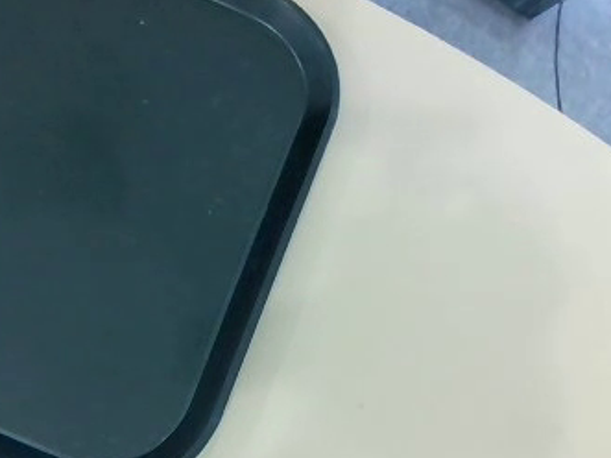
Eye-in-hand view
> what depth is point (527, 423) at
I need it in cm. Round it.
about 35 cm
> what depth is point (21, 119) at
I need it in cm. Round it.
about 30 cm
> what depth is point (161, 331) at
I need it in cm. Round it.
about 30 cm
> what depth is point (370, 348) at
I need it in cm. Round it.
about 33 cm
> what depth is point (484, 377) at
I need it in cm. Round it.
about 35 cm
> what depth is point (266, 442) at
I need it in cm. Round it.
about 31 cm
